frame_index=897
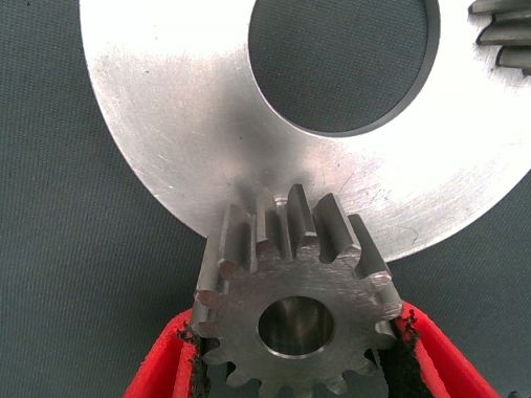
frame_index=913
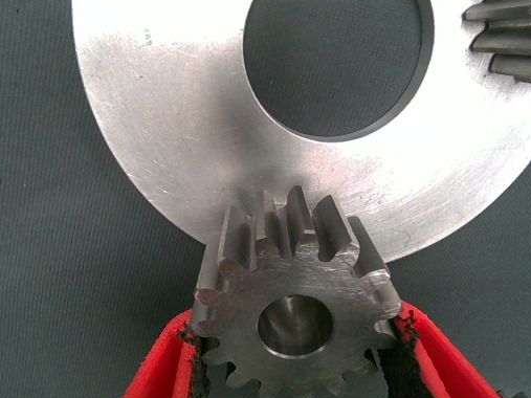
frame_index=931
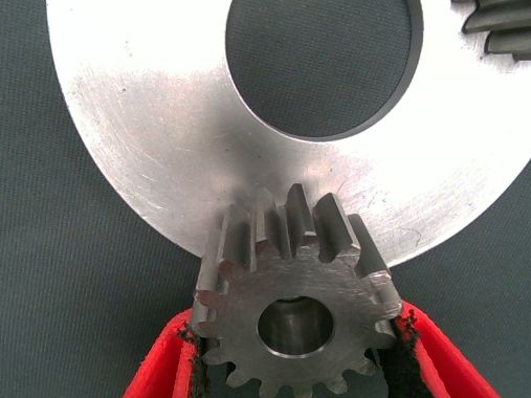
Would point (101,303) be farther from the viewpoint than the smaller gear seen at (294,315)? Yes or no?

yes

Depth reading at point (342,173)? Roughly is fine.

about 11 centimeters

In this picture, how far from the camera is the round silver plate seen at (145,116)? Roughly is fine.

about 10 centimeters

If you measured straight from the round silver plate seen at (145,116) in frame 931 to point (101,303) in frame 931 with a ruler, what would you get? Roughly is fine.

about 6 centimeters

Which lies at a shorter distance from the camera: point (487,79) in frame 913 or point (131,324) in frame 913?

point (487,79) in frame 913

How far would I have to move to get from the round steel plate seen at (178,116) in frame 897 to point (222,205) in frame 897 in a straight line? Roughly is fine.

about 3 centimeters

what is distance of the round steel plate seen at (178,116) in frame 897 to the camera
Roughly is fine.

about 11 centimeters

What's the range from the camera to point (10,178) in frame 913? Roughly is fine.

about 12 centimeters

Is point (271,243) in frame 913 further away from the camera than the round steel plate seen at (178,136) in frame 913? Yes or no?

no

